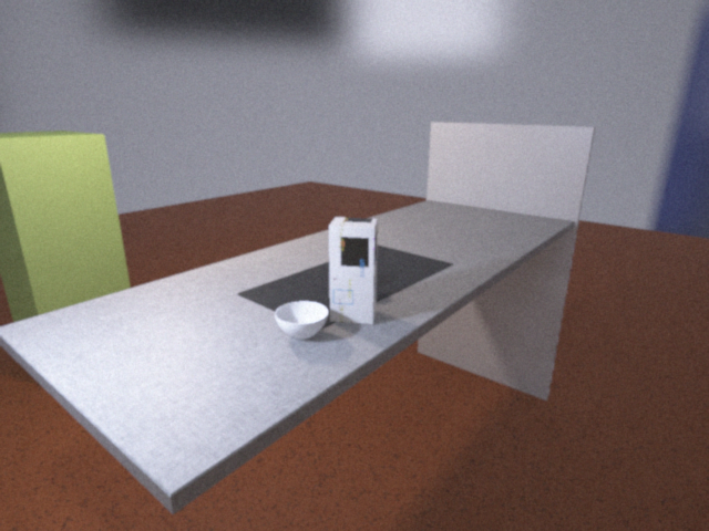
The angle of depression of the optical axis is 19°.
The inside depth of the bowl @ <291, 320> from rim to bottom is 3.9 cm.
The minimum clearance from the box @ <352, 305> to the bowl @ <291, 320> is 2.1 cm.
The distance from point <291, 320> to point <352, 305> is 11.5 cm.
